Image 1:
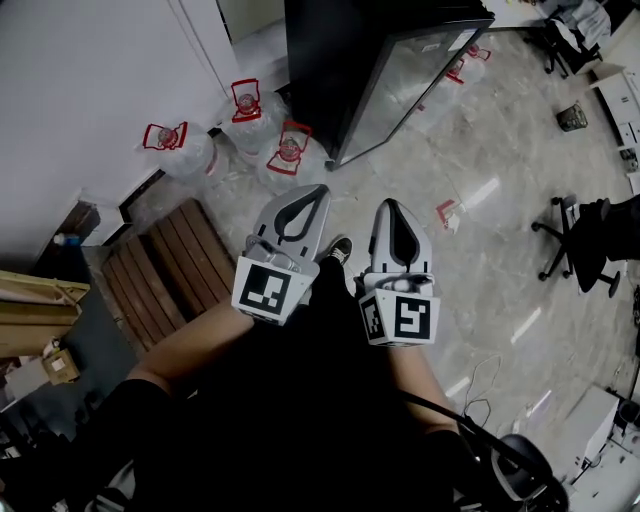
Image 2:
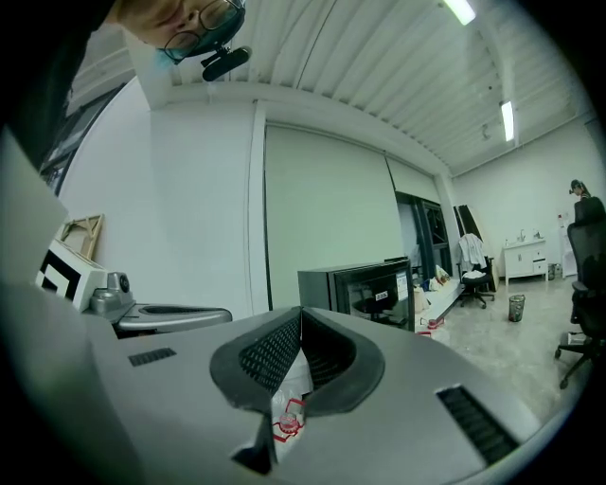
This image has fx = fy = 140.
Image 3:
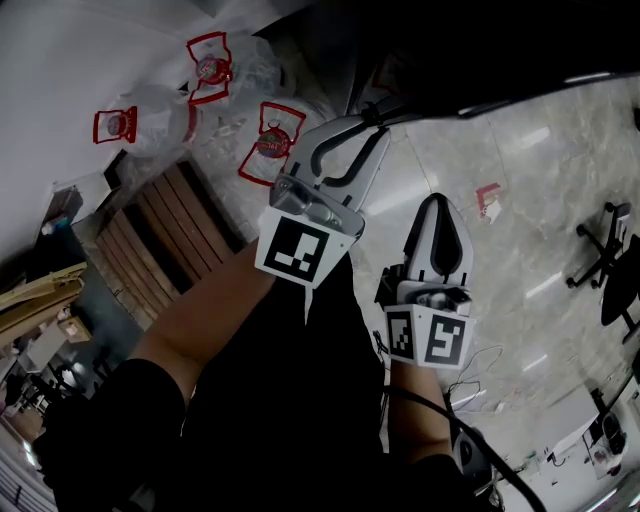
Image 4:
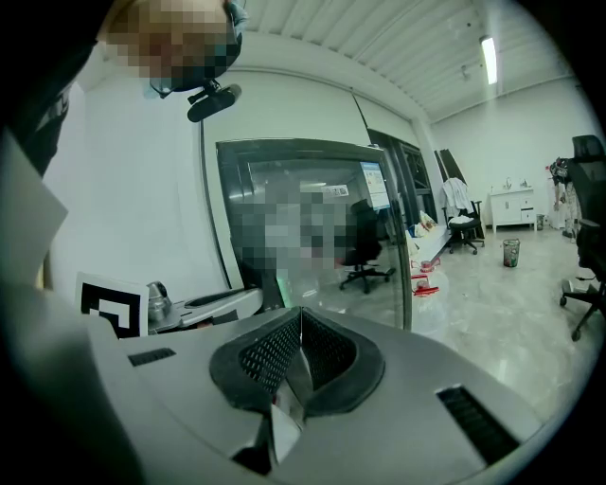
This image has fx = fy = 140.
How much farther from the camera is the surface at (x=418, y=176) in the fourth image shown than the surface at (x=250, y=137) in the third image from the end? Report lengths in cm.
111.8
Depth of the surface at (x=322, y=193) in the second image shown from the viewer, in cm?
132.6
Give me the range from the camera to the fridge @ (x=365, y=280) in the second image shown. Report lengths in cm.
43.9
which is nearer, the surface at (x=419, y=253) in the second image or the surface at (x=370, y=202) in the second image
surface at (x=370, y=202) in the second image
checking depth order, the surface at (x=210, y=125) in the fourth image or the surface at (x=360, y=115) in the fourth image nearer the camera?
surface at (x=210, y=125) in the fourth image
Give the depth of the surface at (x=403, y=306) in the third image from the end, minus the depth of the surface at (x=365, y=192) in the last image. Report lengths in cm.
19.6
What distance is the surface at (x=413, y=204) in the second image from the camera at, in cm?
218.6
